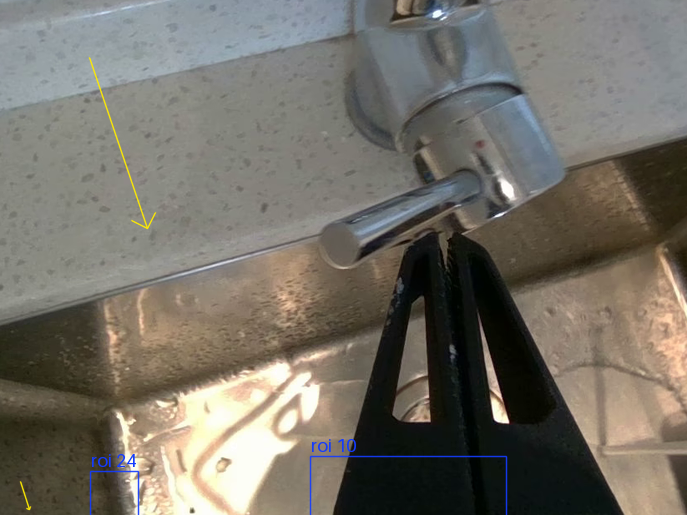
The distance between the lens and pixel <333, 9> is 0.27 m.
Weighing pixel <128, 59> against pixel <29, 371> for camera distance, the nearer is pixel <128, 59>.
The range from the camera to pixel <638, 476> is 0.41 m.
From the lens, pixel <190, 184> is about 0.27 m away.
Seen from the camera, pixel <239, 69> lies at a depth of 0.28 m.
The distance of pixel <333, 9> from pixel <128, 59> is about 0.10 m.
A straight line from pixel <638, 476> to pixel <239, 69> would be 0.42 m long.
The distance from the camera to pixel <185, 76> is 0.28 m.
